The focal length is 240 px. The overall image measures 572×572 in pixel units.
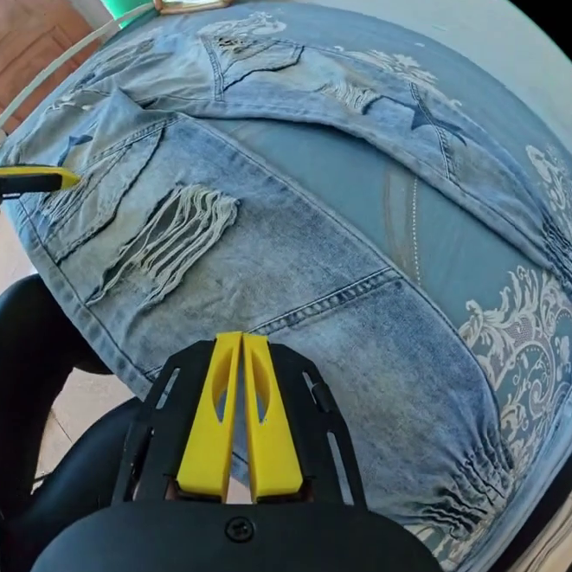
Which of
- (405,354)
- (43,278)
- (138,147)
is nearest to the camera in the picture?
(405,354)

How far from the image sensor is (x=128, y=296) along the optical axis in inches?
8.18

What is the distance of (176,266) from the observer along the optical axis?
217 mm

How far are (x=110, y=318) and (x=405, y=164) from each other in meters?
0.358

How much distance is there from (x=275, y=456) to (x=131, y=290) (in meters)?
0.219

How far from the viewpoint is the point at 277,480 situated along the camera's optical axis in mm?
51

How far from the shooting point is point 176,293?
0.207 m

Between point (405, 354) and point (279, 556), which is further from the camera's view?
point (405, 354)

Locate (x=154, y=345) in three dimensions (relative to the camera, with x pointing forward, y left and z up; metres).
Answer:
(0.188, 0.116, -0.049)

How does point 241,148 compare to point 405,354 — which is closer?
point 405,354

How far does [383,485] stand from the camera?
15.4cm

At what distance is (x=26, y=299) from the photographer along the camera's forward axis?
0.742ft

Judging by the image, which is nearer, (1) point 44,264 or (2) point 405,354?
(2) point 405,354

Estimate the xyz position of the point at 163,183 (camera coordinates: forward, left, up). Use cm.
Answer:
(26.0, 13.8, 13.0)

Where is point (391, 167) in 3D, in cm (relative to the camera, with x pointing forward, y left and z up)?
(25.9, -12.2, 13.7)

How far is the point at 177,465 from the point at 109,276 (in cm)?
24.4

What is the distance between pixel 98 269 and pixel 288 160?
247 mm

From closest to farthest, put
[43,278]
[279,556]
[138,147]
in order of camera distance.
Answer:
[279,556] < [43,278] < [138,147]

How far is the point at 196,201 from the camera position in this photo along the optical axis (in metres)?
0.242

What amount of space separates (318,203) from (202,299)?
142 millimetres

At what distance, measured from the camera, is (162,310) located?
201 millimetres

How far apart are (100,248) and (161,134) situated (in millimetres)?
186

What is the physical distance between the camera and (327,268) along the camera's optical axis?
0.709 feet
